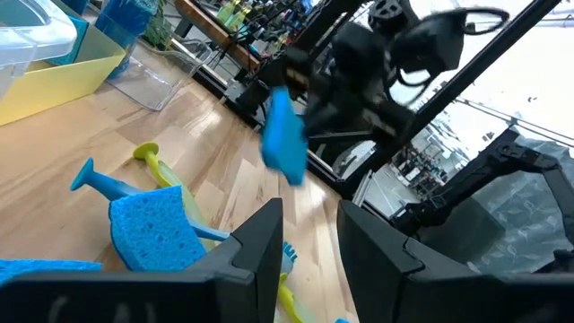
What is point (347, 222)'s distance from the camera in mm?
92

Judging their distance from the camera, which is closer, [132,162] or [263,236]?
[263,236]

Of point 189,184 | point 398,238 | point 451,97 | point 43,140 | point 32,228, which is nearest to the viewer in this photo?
point 398,238

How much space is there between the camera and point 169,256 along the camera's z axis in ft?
0.792

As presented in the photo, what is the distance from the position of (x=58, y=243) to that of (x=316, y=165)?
27.55 inches

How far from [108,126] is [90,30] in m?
0.187

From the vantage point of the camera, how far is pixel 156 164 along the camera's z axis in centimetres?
32.9

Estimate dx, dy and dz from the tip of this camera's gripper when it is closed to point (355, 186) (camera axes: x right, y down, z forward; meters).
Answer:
(0.185, 0.047, 0.743)

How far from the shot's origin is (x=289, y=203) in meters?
0.558

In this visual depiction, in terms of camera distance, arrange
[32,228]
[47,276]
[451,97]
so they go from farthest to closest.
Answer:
[451,97] > [32,228] > [47,276]

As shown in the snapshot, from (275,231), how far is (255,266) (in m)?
0.021

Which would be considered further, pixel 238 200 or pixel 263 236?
pixel 238 200

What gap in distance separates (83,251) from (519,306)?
255 mm

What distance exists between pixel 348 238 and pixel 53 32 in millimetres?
162

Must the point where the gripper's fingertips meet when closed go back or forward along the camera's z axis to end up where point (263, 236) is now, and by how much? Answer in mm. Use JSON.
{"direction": "back", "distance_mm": 35}

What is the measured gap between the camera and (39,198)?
0.708 ft

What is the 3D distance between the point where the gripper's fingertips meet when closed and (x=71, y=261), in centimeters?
18.8

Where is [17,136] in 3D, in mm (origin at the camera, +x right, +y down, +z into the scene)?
(-227, -23, 240)

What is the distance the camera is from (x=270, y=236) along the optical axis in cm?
7.5

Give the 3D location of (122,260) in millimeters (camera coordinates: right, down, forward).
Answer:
(-128, 74, 220)

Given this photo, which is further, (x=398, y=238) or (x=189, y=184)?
(x=189, y=184)

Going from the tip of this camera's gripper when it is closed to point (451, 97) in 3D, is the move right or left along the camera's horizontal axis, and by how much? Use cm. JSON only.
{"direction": "right", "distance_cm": 38.8}

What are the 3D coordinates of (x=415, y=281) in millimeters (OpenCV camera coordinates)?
(24, 23, 55)

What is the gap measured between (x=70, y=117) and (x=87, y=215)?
0.416ft

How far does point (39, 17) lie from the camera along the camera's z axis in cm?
14.1

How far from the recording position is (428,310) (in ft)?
0.168

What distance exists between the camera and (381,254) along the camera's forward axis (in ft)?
0.224
